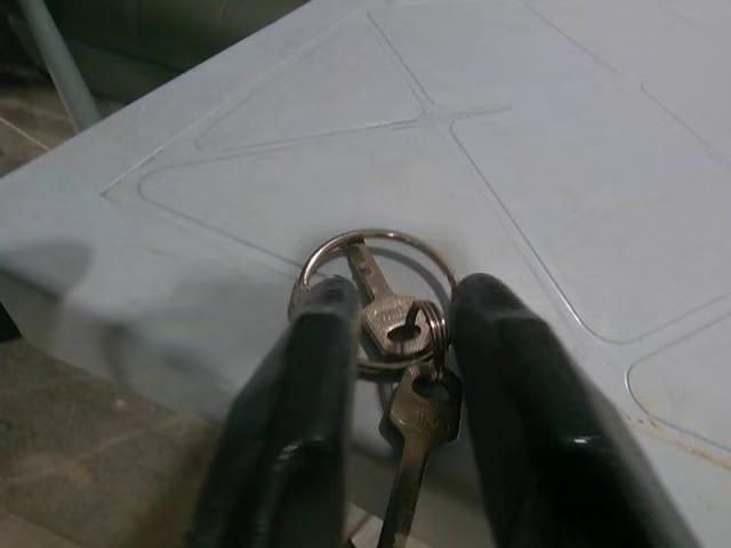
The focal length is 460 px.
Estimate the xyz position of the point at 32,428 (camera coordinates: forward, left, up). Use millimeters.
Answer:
(812, 576, -285)

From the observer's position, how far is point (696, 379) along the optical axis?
107 mm

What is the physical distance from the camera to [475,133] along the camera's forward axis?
16.9cm

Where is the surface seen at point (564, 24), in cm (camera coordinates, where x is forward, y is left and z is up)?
(26.1, -11.5, 13.7)

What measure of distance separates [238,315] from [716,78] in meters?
0.27

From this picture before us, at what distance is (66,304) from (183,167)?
2.00 inches

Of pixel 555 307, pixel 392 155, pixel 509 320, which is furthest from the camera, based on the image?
pixel 392 155

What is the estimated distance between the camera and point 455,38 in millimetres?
229

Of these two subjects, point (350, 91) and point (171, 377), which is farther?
point (350, 91)

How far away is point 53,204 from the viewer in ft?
0.39

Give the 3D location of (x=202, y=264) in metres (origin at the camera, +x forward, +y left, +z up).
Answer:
(0.112, 0.039, 0.000)

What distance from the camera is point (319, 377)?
0.07 metres

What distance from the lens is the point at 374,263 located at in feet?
0.44

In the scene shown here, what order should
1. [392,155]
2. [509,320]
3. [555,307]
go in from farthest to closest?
[392,155] → [555,307] → [509,320]

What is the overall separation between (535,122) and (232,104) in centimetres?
11.4

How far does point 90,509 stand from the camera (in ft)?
2.44

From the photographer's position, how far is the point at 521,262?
0.12 metres

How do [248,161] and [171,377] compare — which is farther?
[248,161]

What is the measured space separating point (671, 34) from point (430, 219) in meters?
0.24

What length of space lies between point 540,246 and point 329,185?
64 millimetres

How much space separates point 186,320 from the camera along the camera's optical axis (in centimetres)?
10.1

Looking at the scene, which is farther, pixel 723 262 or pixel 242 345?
pixel 723 262
